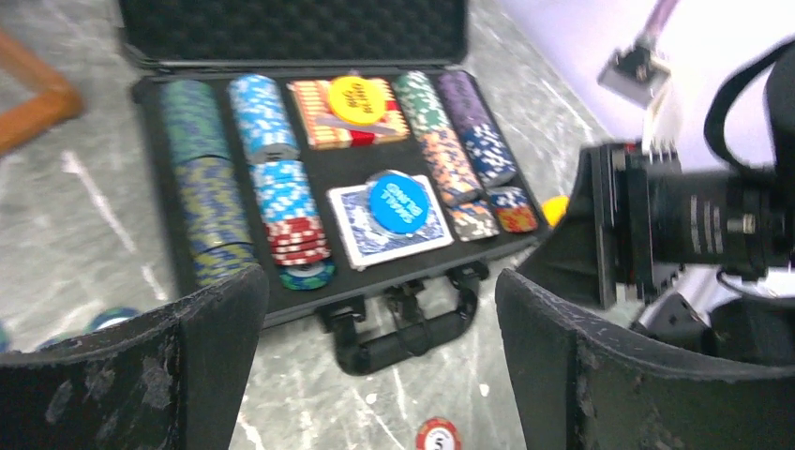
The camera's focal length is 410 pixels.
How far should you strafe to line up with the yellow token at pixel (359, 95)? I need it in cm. 2.8 centimeters left, roughly.
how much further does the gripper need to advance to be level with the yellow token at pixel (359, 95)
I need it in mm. That'd be 225 millimeters.
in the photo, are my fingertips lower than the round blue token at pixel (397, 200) Yes.
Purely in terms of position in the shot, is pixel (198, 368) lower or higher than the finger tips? In the shot, pixel (198, 368) appears lower than the finger tips.
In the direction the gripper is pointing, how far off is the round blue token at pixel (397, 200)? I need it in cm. 13.6 centimeters or so.
